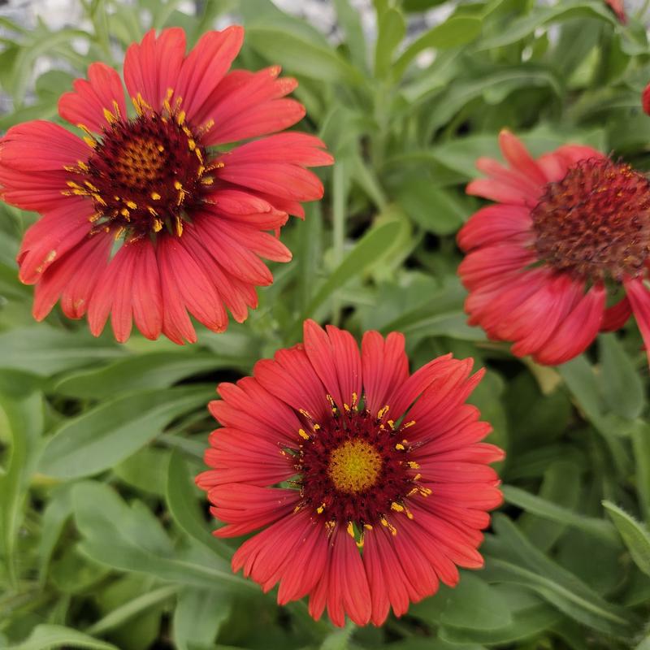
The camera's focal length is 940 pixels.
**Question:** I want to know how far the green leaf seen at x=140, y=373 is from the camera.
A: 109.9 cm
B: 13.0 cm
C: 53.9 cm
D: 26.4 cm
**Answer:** D

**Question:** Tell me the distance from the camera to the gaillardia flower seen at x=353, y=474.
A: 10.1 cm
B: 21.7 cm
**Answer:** B

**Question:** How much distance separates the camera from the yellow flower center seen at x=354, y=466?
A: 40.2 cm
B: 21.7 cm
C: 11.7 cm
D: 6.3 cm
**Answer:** B

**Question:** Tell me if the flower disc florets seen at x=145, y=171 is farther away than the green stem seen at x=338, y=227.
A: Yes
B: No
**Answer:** B

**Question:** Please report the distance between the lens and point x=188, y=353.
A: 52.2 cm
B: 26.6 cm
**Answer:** B

